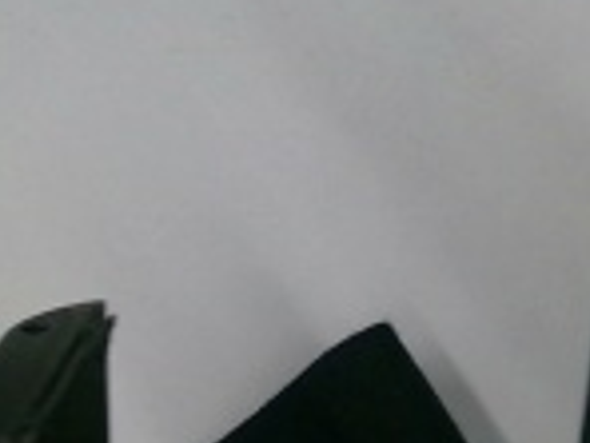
- spatial distance the surface at <396, 285> to the surface at <229, 421> (inches): 1.5
- measured depth of the surface at <396, 285> (inches): 6.2
- the surface at <536, 285> or the surface at <61, 97> in front: surface at <536, 285>
- distance between the surface at <536, 285> and the surface at <61, 97> (inches): 4.1
- the surface at <396, 77> camera depth (inches): 7.1
- the surface at <69, 153> camera depth (inches): 6.9
- lens-to-surface at <229, 421> distance (inches): 5.8
